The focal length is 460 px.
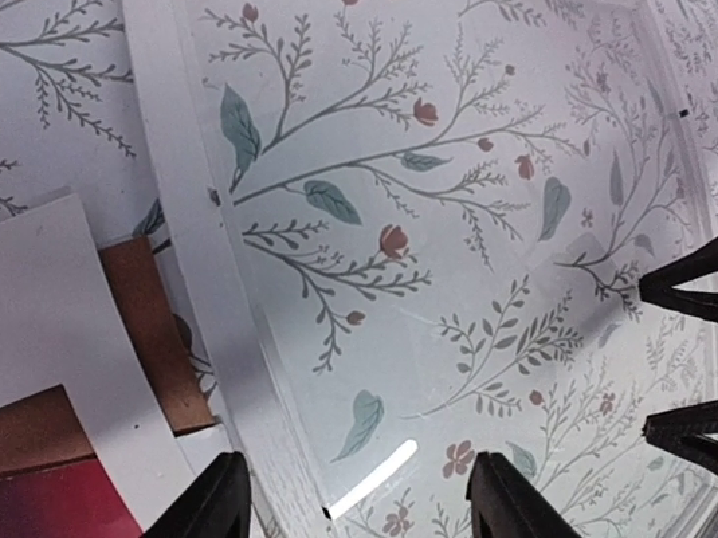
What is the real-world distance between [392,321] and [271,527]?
0.086m

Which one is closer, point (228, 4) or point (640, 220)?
point (228, 4)

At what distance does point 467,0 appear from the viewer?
182 mm

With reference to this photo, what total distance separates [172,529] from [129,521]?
0.262 feet

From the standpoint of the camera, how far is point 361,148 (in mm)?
158

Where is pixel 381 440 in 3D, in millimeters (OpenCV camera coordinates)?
(8, 63, 160)

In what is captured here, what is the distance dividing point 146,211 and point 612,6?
1.000 ft

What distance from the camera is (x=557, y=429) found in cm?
20.1

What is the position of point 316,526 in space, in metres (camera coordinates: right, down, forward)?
(-0.015, 0.094, 0.148)

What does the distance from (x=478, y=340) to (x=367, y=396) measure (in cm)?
5.3

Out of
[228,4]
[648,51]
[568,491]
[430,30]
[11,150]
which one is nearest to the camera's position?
[11,150]

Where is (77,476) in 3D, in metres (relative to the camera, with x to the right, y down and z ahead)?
(-0.086, 0.065, 0.113)

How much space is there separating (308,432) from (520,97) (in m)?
0.170

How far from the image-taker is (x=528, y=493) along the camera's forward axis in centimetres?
7.5

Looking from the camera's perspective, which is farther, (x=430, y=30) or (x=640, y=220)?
(x=640, y=220)

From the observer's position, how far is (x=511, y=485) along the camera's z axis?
78mm

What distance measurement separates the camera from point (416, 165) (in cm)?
16.8

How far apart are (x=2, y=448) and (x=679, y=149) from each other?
40.2 cm

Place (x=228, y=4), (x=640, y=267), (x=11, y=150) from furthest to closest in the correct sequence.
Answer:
1. (x=640, y=267)
2. (x=228, y=4)
3. (x=11, y=150)

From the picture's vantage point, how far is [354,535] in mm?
155

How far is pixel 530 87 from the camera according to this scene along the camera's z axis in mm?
197

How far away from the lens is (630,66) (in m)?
0.242

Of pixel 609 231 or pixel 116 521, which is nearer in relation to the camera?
pixel 116 521
